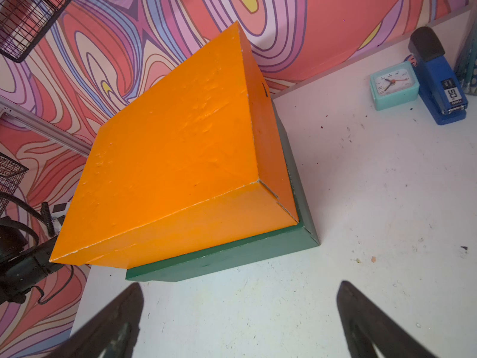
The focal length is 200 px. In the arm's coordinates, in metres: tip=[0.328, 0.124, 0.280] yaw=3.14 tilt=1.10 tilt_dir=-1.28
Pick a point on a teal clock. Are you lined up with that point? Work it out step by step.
Teal clock: at (395, 85)
Where the gripper would land if lowered straight down: (331, 307)
Error right in the image: about 0.181 m
Error up in the image: about 0.316 m
Image right, in the arm's axes = (cos(yaw), sin(yaw)) = (cos(3.14), sin(3.14)) = (-1.000, 0.002)
Image up, in the arm's axes = (-sin(yaw), cos(yaw)) = (-0.002, -1.000)
Move = error right * image right + error up * image up = 0.181 * (-1.000, 0.002) + 0.316 * (-0.002, -1.000) = (-0.182, -0.316) m
Target = tip + move = (0.328, 0.124) + (-0.182, -0.316) = (0.146, -0.192) m
Distance to move = sqrt((-0.182)^2 + (-0.316)^2) = 0.365 m
Lined up (within 0.02 m)? 0.365 >= 0.02, so no
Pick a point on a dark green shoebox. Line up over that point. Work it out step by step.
Dark green shoebox: at (287, 240)
Where the gripper would land if lowered straight down: (331, 307)
Error right in the image: about -0.030 m
Error up in the image: about 0.074 m
Image right, in the arm's axes = (cos(yaw), sin(yaw)) = (cos(3.14), sin(3.14)) = (-1.000, 0.002)
Image up, in the arm's axes = (-sin(yaw), cos(yaw)) = (-0.002, -1.000)
Move = error right * image right + error up * image up = -0.030 * (-1.000, 0.002) + 0.074 * (-0.002, -1.000) = (0.030, -0.074) m
Target = tip + move = (0.328, 0.124) + (0.030, -0.074) = (0.358, 0.050) m
Distance to move = sqrt(0.030^2 + (-0.074)^2) = 0.080 m
Lined up to begin with (within 0.02 m)? 0.080 >= 0.02, so no
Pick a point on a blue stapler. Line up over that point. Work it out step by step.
Blue stapler: at (442, 95)
Where the gripper would land if lowered straight down: (331, 307)
Error right in the image: about 0.222 m
Error up in the image: about 0.254 m
Image right, in the arm's axes = (cos(yaw), sin(yaw)) = (cos(3.14), sin(3.14)) = (-1.000, 0.002)
Image up, in the arm's axes = (-sin(yaw), cos(yaw)) = (-0.002, -1.000)
Move = error right * image right + error up * image up = 0.222 * (-1.000, 0.002) + 0.254 * (-0.002, -1.000) = (-0.223, -0.254) m
Target = tip + move = (0.328, 0.124) + (-0.223, -0.254) = (0.105, -0.130) m
Distance to move = sqrt((-0.223)^2 + (-0.254)^2) = 0.338 m
Lined up to begin with (within 0.02 m)? 0.338 >= 0.02, so no
